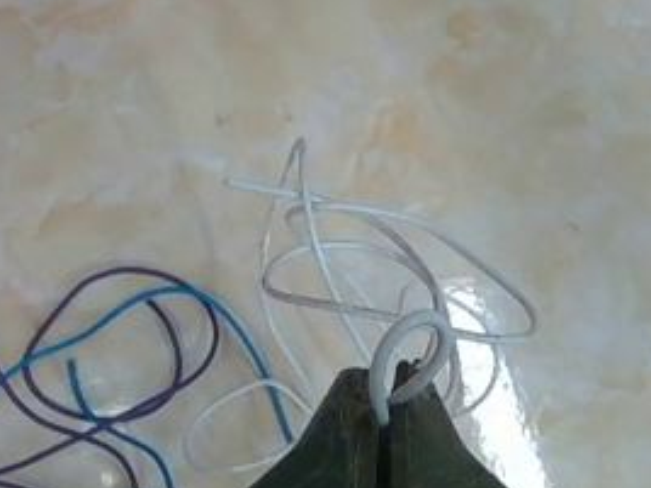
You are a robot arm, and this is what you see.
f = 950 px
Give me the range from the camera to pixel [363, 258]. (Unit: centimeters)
Around 32.3cm

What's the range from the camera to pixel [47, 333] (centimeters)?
Around 30.0cm

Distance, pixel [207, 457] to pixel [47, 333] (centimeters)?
Around 6.3cm

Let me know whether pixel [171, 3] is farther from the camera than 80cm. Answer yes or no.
No

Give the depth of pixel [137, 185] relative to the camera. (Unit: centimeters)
Around 31.5cm

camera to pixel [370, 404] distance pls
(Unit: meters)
Around 0.126m

